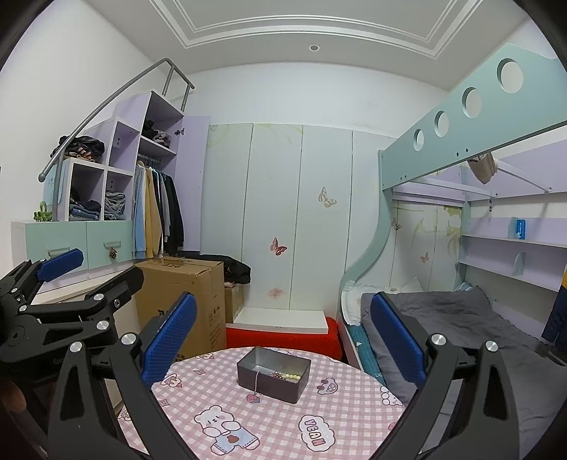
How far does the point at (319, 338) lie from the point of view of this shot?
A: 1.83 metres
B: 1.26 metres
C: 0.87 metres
B
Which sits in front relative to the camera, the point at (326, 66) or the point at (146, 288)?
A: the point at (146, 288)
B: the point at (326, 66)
A
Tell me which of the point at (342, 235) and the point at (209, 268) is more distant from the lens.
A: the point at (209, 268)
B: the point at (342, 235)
B
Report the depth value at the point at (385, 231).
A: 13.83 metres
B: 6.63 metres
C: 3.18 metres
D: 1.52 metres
D
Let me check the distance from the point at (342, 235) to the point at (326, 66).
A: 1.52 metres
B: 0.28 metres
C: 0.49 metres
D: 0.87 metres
A
